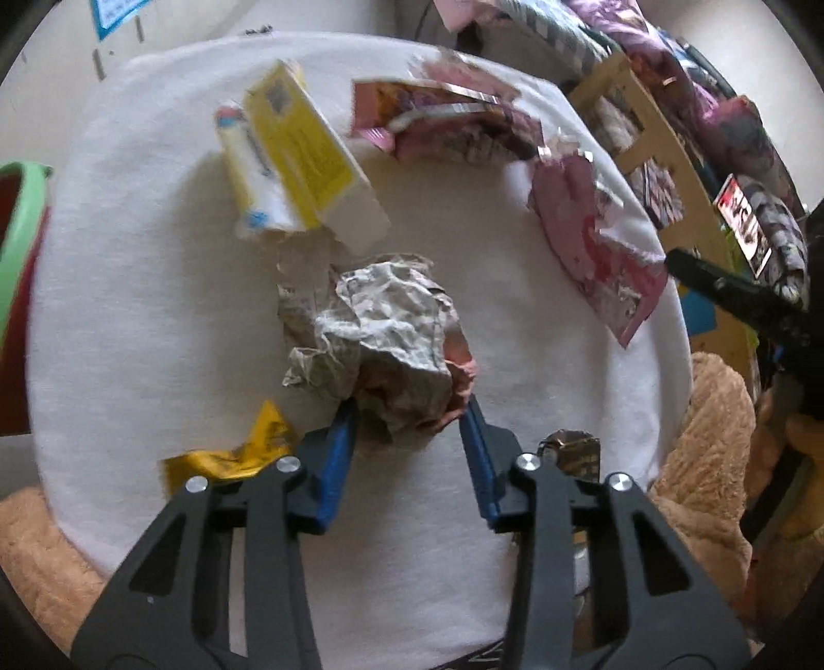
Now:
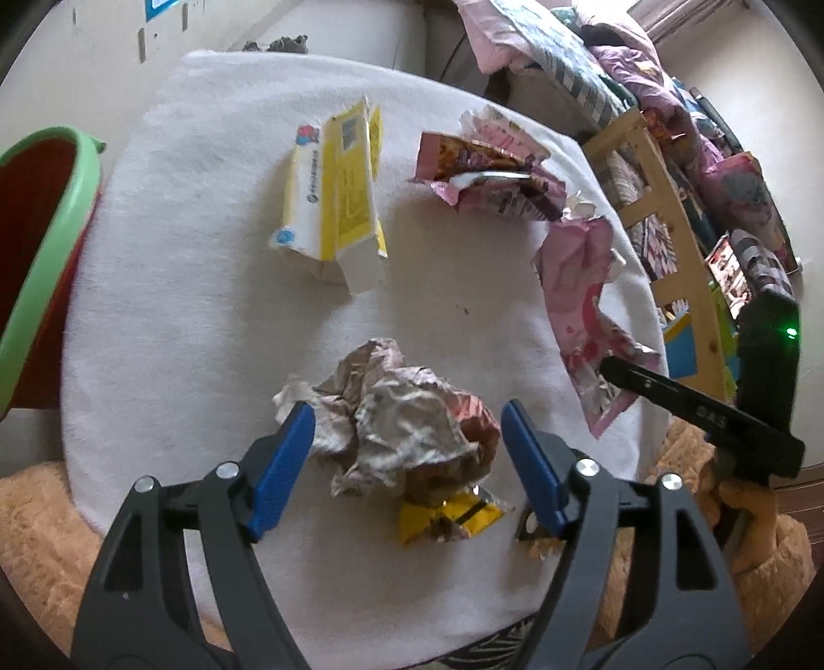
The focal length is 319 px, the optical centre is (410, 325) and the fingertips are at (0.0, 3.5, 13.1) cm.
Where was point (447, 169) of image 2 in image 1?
[387, 115]
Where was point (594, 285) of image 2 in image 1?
[587, 218]
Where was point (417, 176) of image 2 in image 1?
[355, 128]
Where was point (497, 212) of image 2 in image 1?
[461, 159]
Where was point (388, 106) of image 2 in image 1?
[325, 67]
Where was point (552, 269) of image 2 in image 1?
[548, 209]
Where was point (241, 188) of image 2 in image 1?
[170, 181]
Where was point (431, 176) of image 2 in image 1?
[369, 125]
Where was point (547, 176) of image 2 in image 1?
[513, 110]
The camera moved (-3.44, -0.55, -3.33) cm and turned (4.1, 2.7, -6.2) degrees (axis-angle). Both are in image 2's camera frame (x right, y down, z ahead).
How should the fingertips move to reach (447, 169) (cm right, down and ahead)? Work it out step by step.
In image 1: (387, 115)
Lens distortion: too large to triangulate
Depth by eye ~ 20.3 cm
Right of the camera ~ 2.6 cm
Down from the camera ~ -10.9 cm
From the fingertips = (right, down, depth) - fingertips = (2.6, -10.9, 20.3) - (0.0, 3.5, 13.1) = (2.6, -14.4, 7.2) cm
If I closed now, would that point be between the fingertips? no
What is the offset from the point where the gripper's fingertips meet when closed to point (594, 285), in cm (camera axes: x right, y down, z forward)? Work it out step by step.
In image 1: (587, 218)
Lens distortion: too large to triangulate
Depth by eye ~ 18.1 cm
Right of the camera ~ 12.0 cm
Down from the camera ~ -2.6 cm
From the fingertips = (right, down, depth) - fingertips = (12.0, -2.6, 18.1) - (0.0, 3.5, 13.1) = (12.0, -6.1, 5.0) cm
If I closed now, would that point be between the fingertips? no
